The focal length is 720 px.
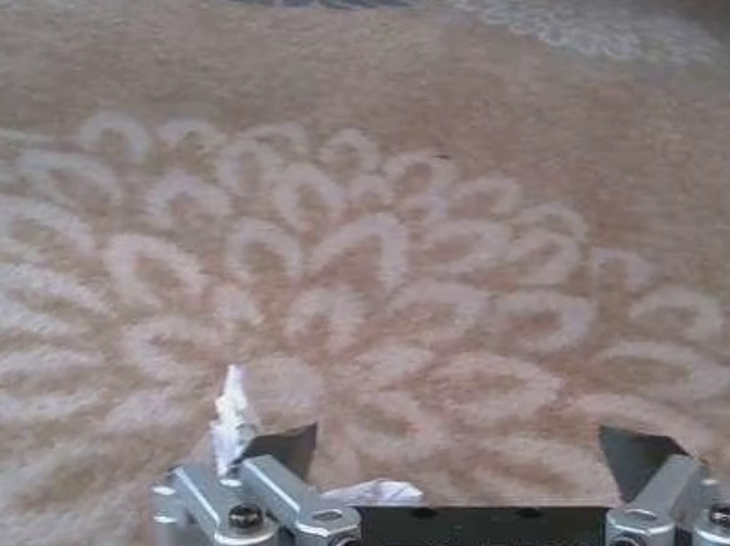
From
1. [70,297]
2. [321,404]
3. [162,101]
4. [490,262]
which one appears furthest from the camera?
[162,101]

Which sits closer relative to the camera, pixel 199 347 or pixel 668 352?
pixel 199 347

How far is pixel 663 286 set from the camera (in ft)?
1.164

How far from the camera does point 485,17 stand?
0.690 meters

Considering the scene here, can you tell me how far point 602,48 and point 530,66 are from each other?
0.124 meters

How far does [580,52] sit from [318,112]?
0.312m

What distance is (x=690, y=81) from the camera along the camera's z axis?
632 millimetres

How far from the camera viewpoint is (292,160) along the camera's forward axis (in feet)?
1.325

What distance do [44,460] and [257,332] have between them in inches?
3.49

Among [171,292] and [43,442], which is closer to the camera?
[43,442]

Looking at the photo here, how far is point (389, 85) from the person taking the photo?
1.684 feet

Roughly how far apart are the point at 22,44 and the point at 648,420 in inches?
16.97

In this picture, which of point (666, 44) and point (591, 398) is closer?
point (591, 398)

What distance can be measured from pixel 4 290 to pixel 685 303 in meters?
0.303

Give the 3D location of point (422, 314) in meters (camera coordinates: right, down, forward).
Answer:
(0.025, 0.018, 0.310)

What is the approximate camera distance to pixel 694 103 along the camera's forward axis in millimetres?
583

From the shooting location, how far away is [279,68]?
50.6 cm

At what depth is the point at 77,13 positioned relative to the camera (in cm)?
52.9

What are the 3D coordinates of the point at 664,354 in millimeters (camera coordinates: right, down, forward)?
(134, 37, 311)

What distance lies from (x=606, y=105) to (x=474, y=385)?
35.0cm

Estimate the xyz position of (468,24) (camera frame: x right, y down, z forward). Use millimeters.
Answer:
(96, -229, 658)

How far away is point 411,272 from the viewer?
33.5cm

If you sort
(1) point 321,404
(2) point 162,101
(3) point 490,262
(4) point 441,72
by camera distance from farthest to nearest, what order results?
(4) point 441,72, (2) point 162,101, (3) point 490,262, (1) point 321,404
